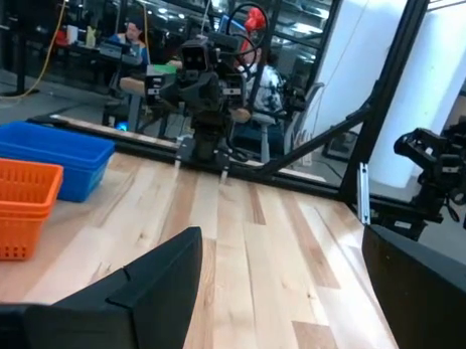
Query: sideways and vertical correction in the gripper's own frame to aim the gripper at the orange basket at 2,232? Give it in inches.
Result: 9.8 in to the left and 3.6 in down
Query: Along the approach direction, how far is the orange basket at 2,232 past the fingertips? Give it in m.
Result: about 0.175 m
